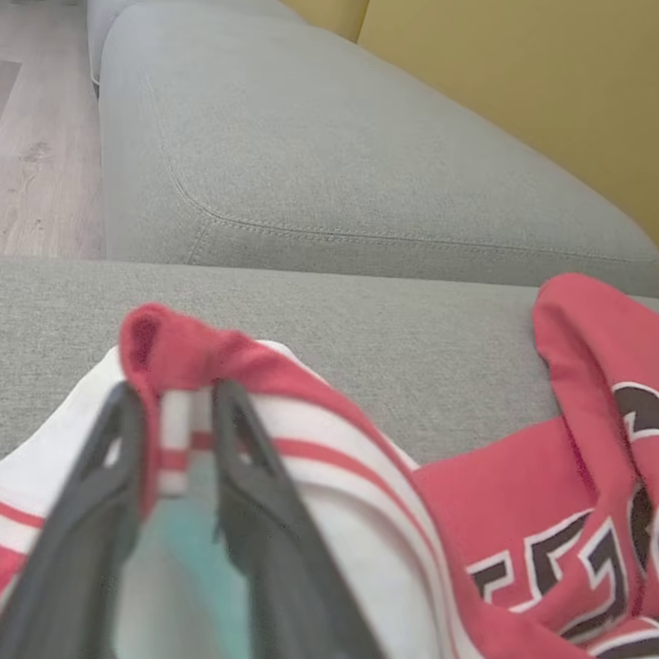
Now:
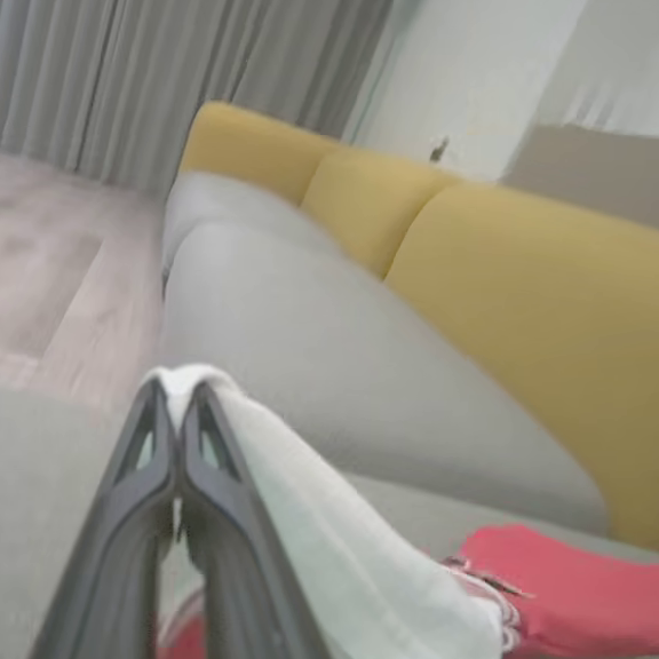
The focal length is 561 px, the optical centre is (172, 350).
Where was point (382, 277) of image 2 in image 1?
[355, 37]
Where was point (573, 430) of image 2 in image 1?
[611, 177]
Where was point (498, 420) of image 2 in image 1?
[525, 177]
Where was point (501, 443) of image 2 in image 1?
[536, 203]
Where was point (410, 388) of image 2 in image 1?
[413, 153]
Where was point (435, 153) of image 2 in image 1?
out of view
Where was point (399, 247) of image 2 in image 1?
out of view
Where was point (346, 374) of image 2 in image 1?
[328, 148]
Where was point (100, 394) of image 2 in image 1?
[41, 243]
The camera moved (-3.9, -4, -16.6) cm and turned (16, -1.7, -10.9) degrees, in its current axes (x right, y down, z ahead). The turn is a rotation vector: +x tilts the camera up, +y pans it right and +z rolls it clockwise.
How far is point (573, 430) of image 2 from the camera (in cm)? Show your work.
Match in image 1: (611, 177)
Lens distortion: too large to triangulate
Depth by eye ≈ 84.8 cm
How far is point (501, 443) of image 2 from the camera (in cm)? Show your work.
Match in image 1: (536, 203)
Lens distortion: small
With the camera's turn undone = (536, 203) rotated by (-16, 1.7, 10.9) degrees = (560, 433)
Disparity in x = 560 − 501 = 59 px
Pixels from centre = 560 − 172 = 388 px
Depth = (focal length × move right − pixels from centre × move ahead) ÷ disparity = (561 × (-3.9) − 388 × (-16.6)) ÷ 59 = (-2187.9 − (-6440.8)) ÷ 59 = 4252.9 ÷ 59 = 72.1 cm
